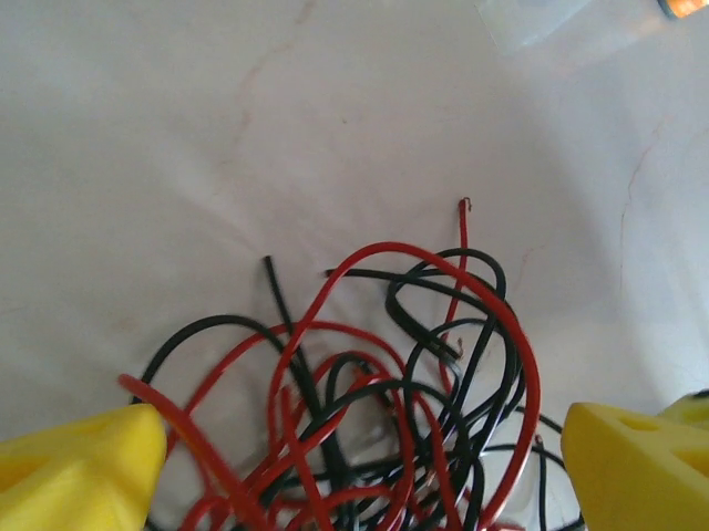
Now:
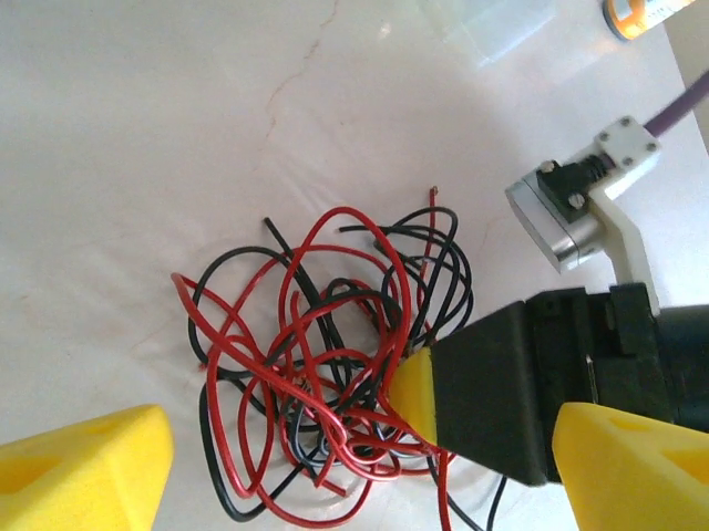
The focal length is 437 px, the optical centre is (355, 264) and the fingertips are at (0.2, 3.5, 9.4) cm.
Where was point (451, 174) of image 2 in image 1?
[482, 183]
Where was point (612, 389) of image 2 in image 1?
out of view
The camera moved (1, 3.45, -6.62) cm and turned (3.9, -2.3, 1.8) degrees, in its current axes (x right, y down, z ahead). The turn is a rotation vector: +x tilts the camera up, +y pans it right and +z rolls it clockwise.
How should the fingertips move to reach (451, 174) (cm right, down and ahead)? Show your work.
Same point in image 1: (482, 183)
Lens distortion: small
Without the rotation = (482, 183) rotated by (-3.9, 2.3, -1.8) degrees = (498, 208)
Disparity in x = 498 - 451 = 47 px
Pixels from centre = 498 - 355 = 143 px
Depth = (focal length * move right - pixels from centre * move ahead) / disparity = (437 * 1 - 143 * (-6.62)) / 47 = (437 - (-946.66)) / 47 = 1383.66 / 47 = 29.4 cm
Right of the camera = (x - centre x) * depth / focal length = (451 - 355) * 29.4 / 437 = 6.5 cm
Down from the camera = (y - centre y) * depth / focal length = (174 - 264) * 29.4 / 437 = -6.1 cm
From the fingertips = (right, down, depth) - fingertips = (6.5, -6.1, 29.4) - (0.2, 3.5, 9.4) = (6.3, -9.6, 20.0) cm
If I closed now, would that point be between the fingertips? no
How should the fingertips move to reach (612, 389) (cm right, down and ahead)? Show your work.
Same point in image 1: out of view, so can't triangulate
Estimated depth: about 13.1 cm
Right of the camera = (x - centre x) * depth / focal length = (612 - 355) * 13.1 / 437 = 7.7 cm
Down from the camera = (y - centre y) * depth / focal length = (389 - 264) * 13.1 / 437 = 3.7 cm
From the fingertips = (right, down, depth) - fingertips = (7.7, 3.7, 13.1) - (0.2, 3.5, 9.4) = (7.5, 0.2, 3.7) cm
If I closed now, would that point be between the fingertips? no
